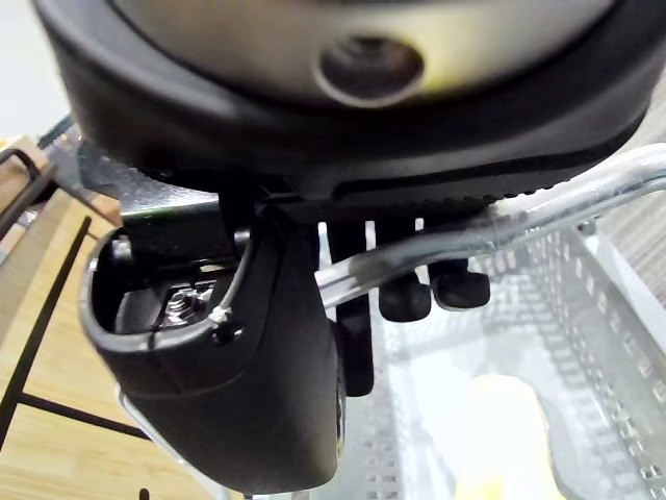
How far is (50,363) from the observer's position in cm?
39.6

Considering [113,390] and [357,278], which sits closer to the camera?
[357,278]

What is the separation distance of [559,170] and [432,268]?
0.06 meters

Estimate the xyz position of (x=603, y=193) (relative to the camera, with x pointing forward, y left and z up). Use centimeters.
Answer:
(10.4, -8.6, 2.0)

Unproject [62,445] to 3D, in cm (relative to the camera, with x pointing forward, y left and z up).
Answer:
(34.8, 31.3, -21.4)

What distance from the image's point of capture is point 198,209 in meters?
0.05

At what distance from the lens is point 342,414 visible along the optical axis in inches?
4.10

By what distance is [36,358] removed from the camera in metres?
0.38

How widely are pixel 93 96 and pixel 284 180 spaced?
29 millimetres

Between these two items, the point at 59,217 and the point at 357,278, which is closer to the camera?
the point at 357,278

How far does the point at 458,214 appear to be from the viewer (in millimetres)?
97

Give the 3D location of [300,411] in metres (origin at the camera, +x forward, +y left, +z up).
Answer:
(0.066, 0.008, -0.033)

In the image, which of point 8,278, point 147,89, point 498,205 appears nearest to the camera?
point 147,89

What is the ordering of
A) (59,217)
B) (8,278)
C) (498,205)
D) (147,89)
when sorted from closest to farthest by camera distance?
1. (147,89)
2. (498,205)
3. (8,278)
4. (59,217)

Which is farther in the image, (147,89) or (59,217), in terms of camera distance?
(59,217)

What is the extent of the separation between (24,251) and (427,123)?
0.64 meters

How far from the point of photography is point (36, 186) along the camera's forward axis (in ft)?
1.87

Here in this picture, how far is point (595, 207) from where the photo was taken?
104mm

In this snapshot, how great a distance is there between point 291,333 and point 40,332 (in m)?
0.53

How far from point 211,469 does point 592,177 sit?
0.14 m

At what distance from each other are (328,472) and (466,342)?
33.4 centimetres

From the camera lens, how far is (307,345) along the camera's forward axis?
67 mm

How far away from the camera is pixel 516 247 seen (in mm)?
102
